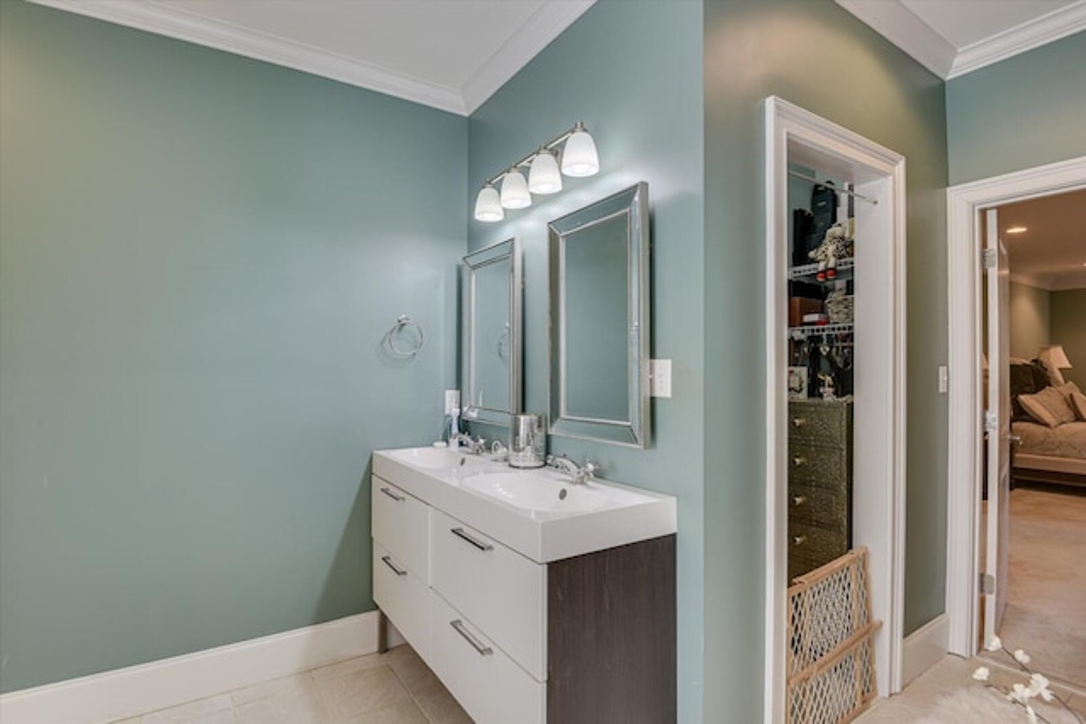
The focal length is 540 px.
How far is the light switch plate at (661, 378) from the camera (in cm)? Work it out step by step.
Edge pixels: (661, 358), (661, 398)
Real size ≈ 12.2 cm
Size in the image = 398 - 358 = 40 px
Distance from the camera = focal length · real size / size in the image = 540 · 12.2 / 40 = 164.7 cm
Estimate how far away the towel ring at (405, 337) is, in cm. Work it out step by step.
Edge pixels: (417, 323), (392, 357)
Real size ≈ 20.6 cm
Size in the image = √((417 - 392)² + (357 - 323)²) = 42 px
Distance from the camera = focal length · real size / size in the image = 540 · 20.6 / 42 = 264.9 cm
